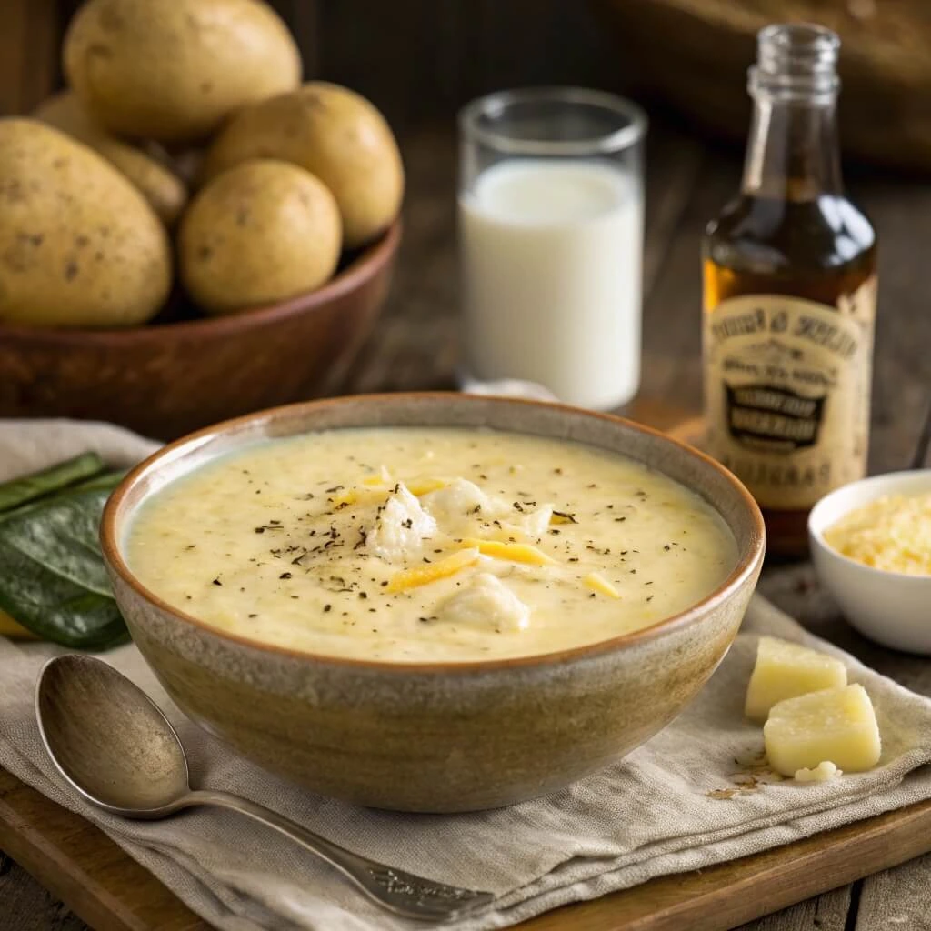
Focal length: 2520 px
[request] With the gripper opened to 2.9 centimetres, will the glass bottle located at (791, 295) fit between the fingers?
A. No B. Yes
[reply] A
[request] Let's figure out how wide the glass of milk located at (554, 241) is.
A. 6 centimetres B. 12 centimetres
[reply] A
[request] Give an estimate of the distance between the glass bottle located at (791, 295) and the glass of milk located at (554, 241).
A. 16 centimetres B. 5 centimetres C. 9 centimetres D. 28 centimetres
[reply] A
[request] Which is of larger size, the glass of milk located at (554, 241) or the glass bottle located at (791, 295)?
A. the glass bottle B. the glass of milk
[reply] A
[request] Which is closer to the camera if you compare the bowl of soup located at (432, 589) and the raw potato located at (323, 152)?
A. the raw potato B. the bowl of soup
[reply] B
